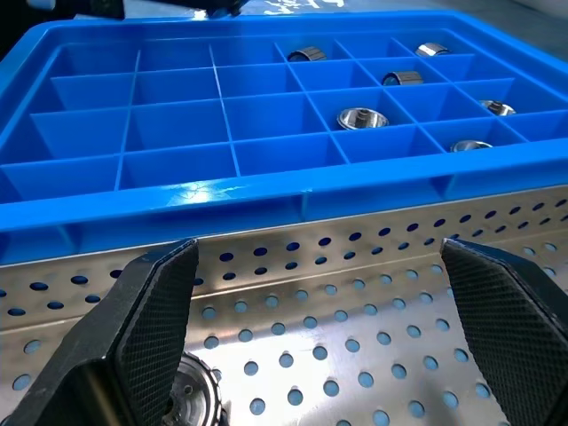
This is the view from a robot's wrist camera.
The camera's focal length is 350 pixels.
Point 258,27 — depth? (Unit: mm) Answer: roughly 294 mm
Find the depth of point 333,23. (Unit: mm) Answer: roughly 308 mm
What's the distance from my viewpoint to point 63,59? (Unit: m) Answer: roughly 0.263 m
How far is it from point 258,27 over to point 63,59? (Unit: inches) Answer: roughly 6.1 in
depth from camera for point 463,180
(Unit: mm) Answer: roughly 165 mm
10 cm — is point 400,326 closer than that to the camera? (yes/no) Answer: no
